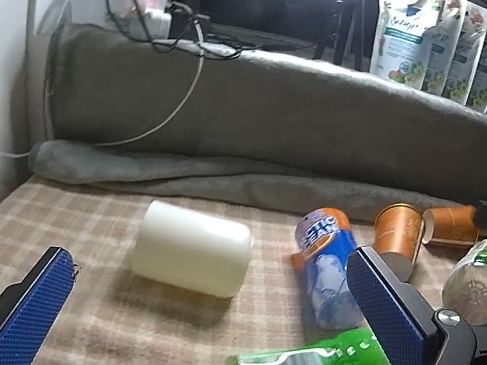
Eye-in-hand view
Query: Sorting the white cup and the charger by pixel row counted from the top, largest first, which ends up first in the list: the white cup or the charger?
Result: the white cup
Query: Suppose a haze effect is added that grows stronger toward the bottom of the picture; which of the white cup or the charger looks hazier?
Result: the white cup
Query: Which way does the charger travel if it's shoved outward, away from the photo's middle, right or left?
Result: left
